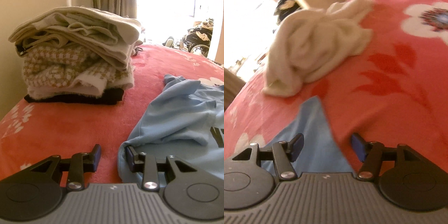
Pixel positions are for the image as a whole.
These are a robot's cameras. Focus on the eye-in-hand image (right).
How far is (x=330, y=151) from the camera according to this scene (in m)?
0.165

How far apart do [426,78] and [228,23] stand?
129.45 inches

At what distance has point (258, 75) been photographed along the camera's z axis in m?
0.481

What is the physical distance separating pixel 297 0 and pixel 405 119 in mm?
1679

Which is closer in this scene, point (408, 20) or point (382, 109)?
point (382, 109)

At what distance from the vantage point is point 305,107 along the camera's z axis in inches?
9.05

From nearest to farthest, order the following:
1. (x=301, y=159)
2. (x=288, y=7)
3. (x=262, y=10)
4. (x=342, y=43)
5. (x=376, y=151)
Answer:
(x=376, y=151)
(x=301, y=159)
(x=342, y=43)
(x=288, y=7)
(x=262, y=10)

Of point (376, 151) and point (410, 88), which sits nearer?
point (376, 151)

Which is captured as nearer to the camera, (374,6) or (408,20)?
(408,20)

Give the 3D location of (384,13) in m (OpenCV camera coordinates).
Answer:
(0.139, -0.264, 0.267)

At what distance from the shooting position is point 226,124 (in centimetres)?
47.3

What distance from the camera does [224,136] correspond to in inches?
16.48

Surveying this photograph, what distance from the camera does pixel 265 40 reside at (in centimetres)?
200.7

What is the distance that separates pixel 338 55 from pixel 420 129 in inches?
7.74

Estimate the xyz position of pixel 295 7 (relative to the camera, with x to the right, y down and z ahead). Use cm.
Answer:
(-48.5, -131.6, 120.5)

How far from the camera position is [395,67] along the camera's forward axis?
180 mm

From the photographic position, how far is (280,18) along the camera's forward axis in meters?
1.327

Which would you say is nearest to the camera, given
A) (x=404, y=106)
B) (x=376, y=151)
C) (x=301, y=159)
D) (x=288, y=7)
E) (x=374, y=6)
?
(x=376, y=151)

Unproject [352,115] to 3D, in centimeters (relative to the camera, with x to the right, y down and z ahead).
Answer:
(2.3, 0.5, 18.0)

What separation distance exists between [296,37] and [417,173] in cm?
26.9

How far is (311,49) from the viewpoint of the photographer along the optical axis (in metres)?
0.234

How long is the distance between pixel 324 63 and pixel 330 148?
0.545 feet

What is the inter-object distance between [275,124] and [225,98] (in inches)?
62.09
